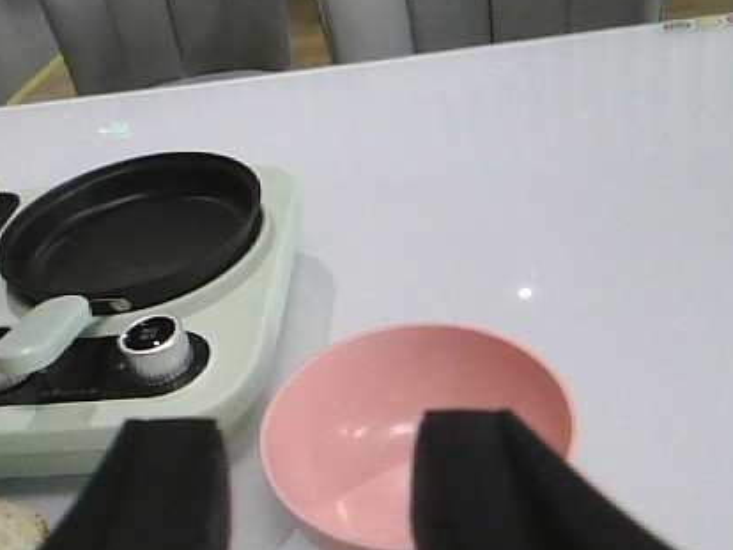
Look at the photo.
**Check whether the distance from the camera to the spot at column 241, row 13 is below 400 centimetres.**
Yes

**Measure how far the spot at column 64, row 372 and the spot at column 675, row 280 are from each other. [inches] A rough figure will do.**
14 inches

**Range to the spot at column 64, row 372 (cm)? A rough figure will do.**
43 centimetres

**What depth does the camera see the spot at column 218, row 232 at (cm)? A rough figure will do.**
53 centimetres

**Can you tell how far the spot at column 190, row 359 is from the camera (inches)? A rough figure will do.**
17 inches

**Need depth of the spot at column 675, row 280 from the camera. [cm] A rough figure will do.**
52 centimetres

